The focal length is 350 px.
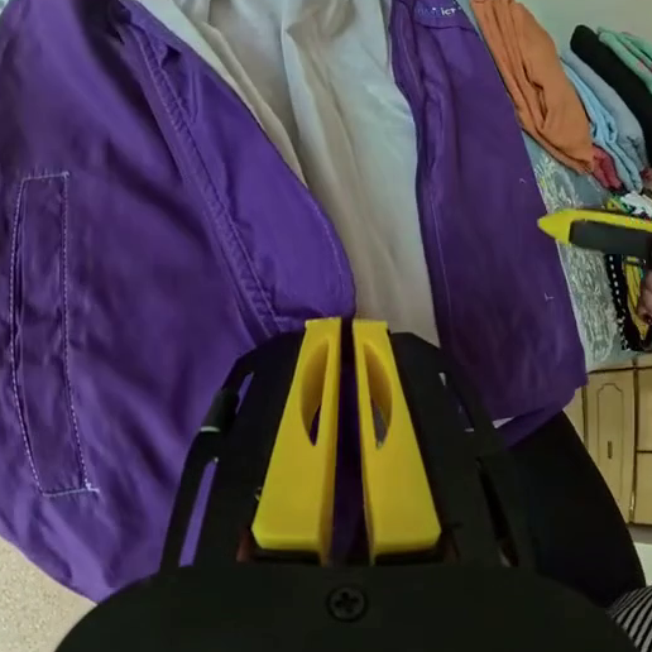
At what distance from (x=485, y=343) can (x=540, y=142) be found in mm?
476

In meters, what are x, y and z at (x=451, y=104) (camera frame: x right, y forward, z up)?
(0.150, 0.370, 0.273)

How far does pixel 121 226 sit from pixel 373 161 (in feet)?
0.741

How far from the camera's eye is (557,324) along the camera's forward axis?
411 mm

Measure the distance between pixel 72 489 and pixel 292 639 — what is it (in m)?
0.168

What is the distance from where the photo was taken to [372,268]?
0.272m

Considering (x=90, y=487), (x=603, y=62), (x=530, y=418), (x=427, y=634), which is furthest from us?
(x=603, y=62)

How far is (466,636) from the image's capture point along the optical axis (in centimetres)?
3.9

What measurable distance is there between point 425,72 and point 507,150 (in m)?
0.162

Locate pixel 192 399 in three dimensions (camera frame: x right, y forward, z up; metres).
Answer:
(-0.075, 0.188, -0.041)

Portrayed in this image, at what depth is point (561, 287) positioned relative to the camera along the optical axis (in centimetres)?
43.9

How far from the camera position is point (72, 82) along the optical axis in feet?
0.560

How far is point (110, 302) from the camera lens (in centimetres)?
17.3

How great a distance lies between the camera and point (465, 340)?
320 millimetres

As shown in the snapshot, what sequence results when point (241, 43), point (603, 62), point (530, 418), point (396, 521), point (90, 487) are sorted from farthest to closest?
point (603, 62), point (530, 418), point (241, 43), point (90, 487), point (396, 521)

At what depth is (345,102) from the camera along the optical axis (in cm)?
30.3

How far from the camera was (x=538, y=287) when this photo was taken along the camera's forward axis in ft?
1.330

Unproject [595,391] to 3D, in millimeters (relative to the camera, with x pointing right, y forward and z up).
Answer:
(1214, 1301, -289)

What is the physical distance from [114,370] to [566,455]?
0.450 meters

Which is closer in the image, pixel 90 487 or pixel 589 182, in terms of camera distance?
pixel 90 487

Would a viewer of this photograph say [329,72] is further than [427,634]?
Yes

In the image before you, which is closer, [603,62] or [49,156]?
[49,156]

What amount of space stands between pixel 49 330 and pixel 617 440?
1837mm
